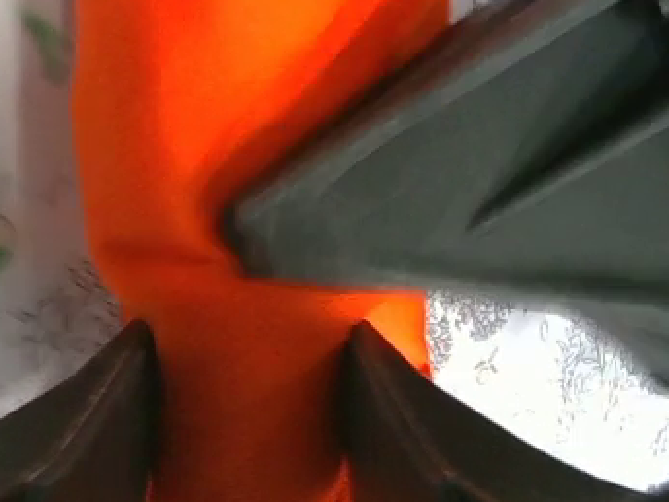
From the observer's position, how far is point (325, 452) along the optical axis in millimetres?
134

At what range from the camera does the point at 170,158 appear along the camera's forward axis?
0.117 m

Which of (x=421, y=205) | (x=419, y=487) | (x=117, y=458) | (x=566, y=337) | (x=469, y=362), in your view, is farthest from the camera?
(x=566, y=337)

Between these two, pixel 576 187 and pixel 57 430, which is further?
pixel 576 187

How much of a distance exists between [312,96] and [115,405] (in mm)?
58

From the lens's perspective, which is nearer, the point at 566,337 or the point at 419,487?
the point at 419,487

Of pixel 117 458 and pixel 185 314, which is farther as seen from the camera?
pixel 185 314

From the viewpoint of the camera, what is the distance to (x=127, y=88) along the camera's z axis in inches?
4.59

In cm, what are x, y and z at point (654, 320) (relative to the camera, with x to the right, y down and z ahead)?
(5.2, 1.1, 13.0)

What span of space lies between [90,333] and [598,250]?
9.6 cm

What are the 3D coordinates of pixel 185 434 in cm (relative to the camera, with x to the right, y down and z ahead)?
(-2.5, 3.1, 12.7)

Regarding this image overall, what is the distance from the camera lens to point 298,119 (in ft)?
0.408

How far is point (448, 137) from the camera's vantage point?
0.389ft

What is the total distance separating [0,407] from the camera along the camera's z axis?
5.57 inches

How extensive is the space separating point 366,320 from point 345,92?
1.58 inches

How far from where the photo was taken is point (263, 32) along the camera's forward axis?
11.7 cm

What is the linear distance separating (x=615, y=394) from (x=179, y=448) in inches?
8.29

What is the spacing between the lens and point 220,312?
0.124 meters

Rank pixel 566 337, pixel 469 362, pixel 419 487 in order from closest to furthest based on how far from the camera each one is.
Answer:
pixel 419 487 → pixel 469 362 → pixel 566 337

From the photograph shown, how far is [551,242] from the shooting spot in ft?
0.415

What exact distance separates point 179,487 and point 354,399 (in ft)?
0.114

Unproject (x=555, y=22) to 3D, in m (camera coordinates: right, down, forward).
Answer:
(0.031, -0.033, 0.112)
